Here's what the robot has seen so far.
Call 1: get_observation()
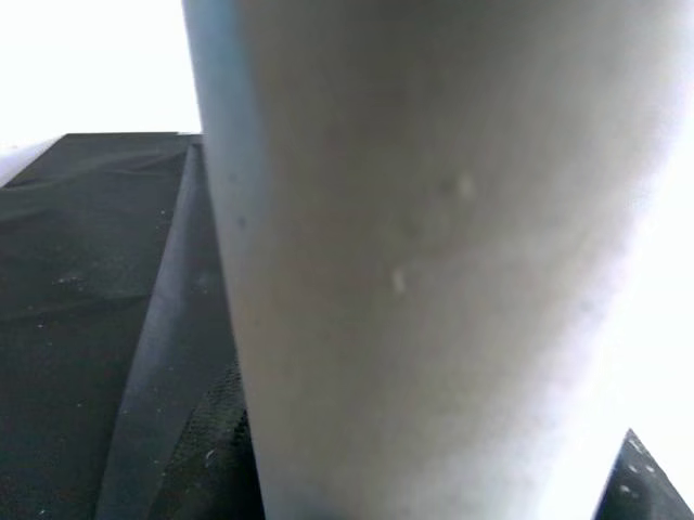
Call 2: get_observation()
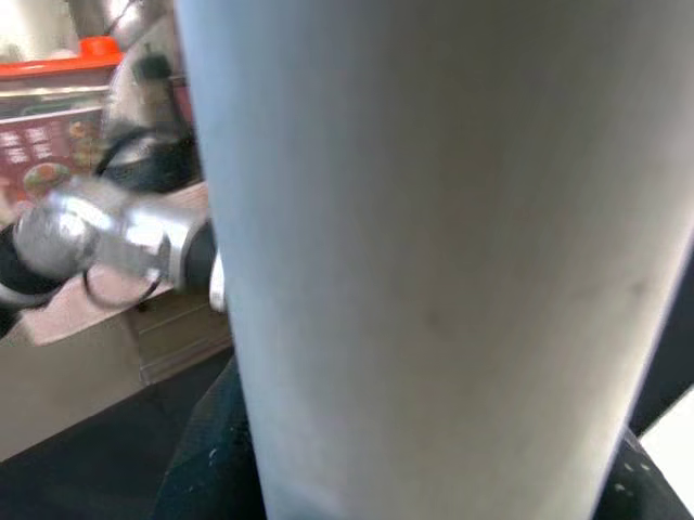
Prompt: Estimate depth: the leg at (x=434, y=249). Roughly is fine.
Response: Approximately 5 cm.

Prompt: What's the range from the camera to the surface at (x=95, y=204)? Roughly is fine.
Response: Approximately 30 cm.

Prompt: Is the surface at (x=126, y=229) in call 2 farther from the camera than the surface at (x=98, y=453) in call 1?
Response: Yep.

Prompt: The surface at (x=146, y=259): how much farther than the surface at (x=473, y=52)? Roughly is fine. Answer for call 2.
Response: Approximately 26 cm.

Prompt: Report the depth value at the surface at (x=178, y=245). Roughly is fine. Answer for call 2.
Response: Approximately 30 cm.

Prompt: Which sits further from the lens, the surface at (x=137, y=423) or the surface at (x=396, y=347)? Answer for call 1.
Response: The surface at (x=137, y=423).

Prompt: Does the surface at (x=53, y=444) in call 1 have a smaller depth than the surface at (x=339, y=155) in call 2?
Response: Nope.

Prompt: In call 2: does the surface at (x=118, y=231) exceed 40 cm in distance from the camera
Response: Nope.

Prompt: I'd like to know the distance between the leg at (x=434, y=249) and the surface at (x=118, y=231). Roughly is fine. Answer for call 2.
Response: Approximately 30 cm.

